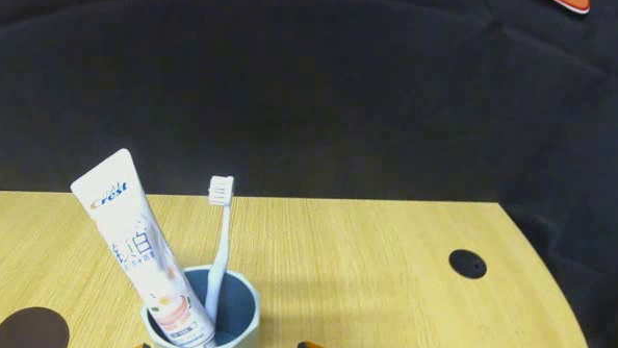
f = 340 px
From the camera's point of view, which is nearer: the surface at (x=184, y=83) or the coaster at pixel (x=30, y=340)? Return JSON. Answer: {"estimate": "coaster at pixel (x=30, y=340)"}
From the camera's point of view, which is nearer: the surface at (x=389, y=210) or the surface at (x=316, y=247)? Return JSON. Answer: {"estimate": "surface at (x=316, y=247)"}
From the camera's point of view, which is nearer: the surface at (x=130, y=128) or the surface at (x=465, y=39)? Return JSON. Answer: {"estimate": "surface at (x=465, y=39)"}
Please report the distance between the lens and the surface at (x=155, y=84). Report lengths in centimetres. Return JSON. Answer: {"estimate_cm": 31.5}
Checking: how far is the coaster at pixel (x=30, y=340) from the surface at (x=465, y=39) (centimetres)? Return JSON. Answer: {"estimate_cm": 52.7}
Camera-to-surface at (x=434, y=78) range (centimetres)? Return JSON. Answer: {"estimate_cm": 32.9}
